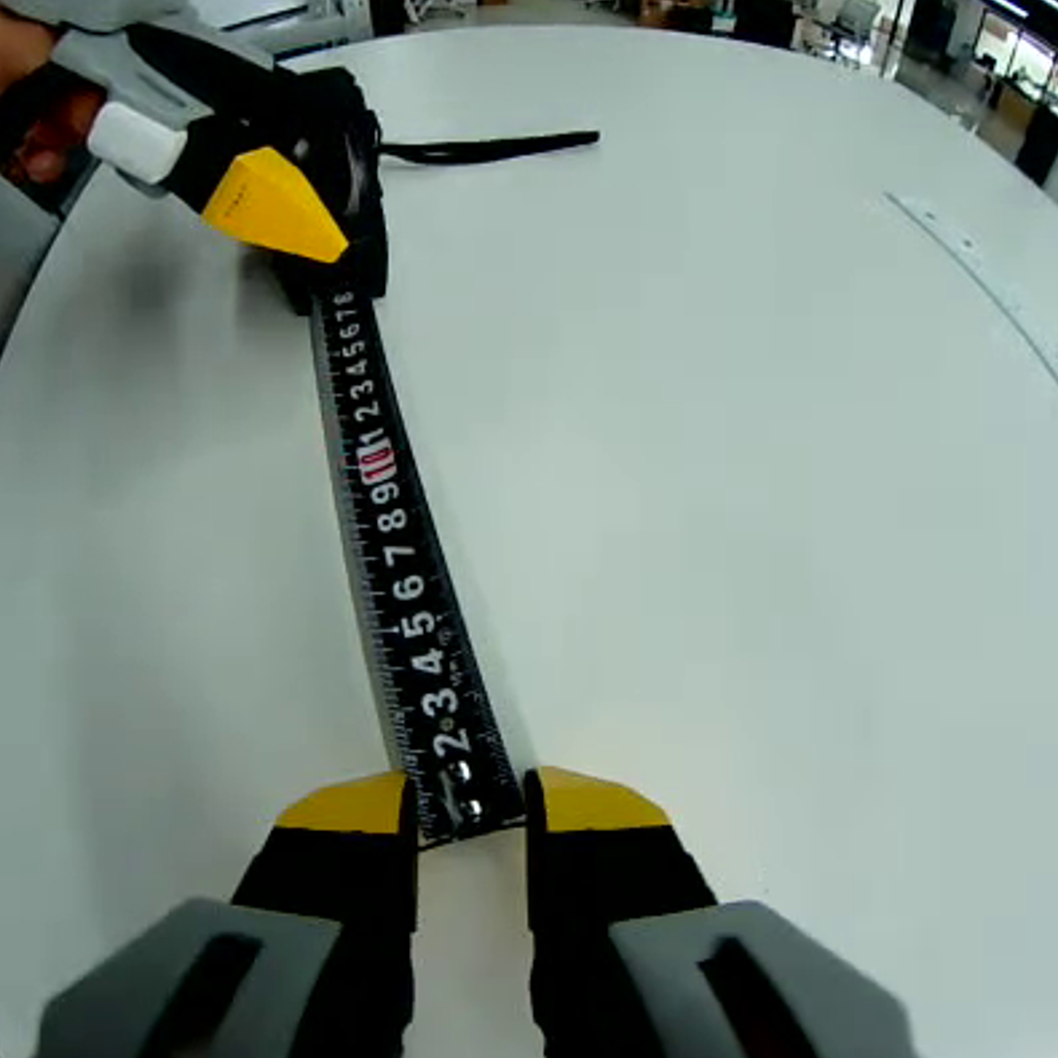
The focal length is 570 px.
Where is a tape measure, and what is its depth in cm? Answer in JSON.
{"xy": [435, 713], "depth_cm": 11.8}
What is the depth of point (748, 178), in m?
0.271
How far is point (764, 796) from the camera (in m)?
0.118
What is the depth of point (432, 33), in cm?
46.0
